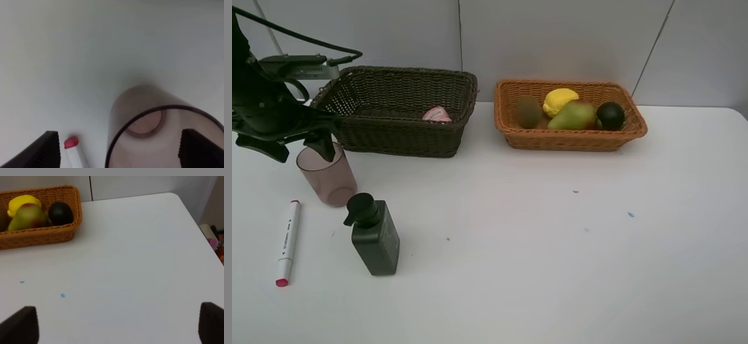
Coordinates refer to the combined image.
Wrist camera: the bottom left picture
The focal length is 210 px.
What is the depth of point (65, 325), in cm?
40.4
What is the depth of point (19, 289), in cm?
46.5
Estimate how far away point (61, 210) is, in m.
0.531
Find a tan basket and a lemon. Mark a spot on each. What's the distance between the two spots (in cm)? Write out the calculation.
Tan basket: at (45, 235), depth ≈ 51.0 cm
Lemon: at (23, 202), depth ≈ 55.6 cm
Gap in the image plane ≈ 11.6 cm
Depth gap = 55.6 - 51.0 = 4.6 cm
Straight-line distance = √(gap in the image plane² + depth gap²) = √(11.6² + 4.6²) = 12.5 cm
